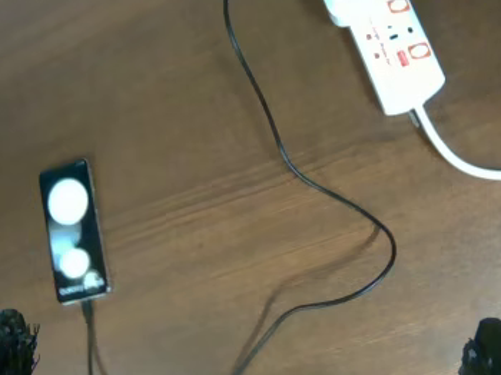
(1) Which way should the white adapter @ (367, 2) slide to get closer to the centre of the photo, left or right?
A: left B: right
Solution: A
(2) Calling sorted(objects, key=lambda o: o.y) on pixel coordinates with y pointing down, which is last, the phone or the white adapter?
A: the white adapter B: the phone
Solution: B
(3) On a slide of this picture viewed from its reverse side, which way from the phone is the white adapter, left or right?
A: left B: right
Solution: A
